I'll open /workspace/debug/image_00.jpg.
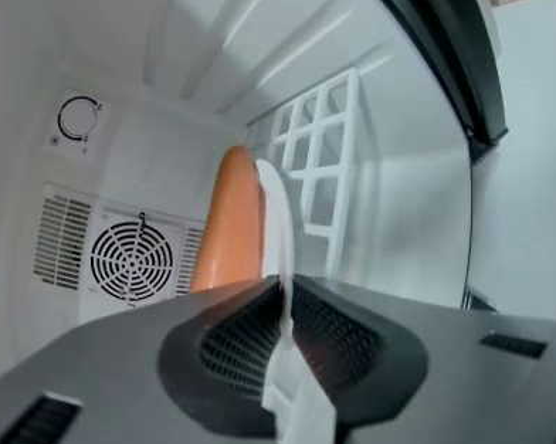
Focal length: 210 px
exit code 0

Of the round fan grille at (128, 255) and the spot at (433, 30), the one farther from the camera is the round fan grille at (128, 255).
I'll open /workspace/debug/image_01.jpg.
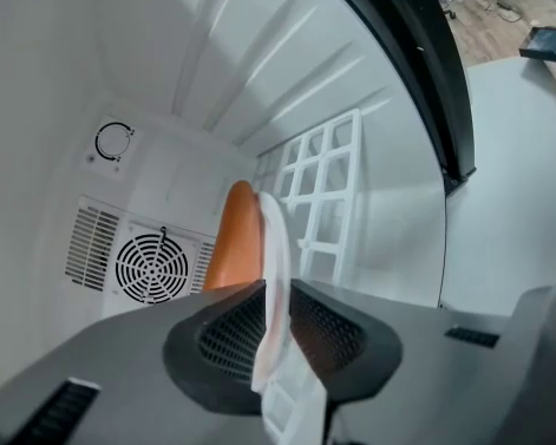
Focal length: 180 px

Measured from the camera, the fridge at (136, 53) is 8 centimeters away.
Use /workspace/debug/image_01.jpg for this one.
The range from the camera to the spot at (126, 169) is 16 centimeters.
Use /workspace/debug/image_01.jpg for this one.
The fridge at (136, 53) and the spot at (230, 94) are 9 centimeters apart.
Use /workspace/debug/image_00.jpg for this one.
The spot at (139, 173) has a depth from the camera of 19 centimeters.
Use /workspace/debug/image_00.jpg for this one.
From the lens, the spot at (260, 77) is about 14 centimeters away.
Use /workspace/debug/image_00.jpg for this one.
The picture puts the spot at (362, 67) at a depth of 11 centimeters.
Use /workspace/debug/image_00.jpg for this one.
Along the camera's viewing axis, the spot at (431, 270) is 20 centimeters out.
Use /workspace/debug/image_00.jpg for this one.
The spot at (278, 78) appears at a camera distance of 14 centimeters.
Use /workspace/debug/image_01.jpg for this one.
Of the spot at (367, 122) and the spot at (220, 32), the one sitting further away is the spot at (367, 122).
